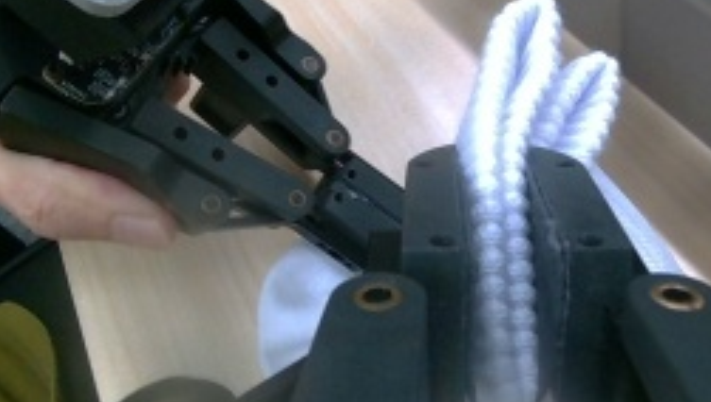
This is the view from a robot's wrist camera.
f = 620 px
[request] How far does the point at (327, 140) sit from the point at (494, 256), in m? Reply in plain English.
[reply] That's roughly 0.094 m.
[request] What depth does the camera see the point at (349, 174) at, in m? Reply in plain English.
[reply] That's 0.181 m.
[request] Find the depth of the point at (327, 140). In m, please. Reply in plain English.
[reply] Somewhere near 0.177 m.
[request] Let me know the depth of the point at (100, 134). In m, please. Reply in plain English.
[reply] That's 0.148 m.
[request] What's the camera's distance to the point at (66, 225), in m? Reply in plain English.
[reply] About 0.159 m.
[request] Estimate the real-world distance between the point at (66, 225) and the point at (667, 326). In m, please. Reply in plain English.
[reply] They're about 0.141 m apart.
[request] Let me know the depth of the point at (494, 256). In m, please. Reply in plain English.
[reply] I'd estimate 0.092 m.
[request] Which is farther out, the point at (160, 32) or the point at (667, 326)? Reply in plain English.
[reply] The point at (160, 32) is more distant.
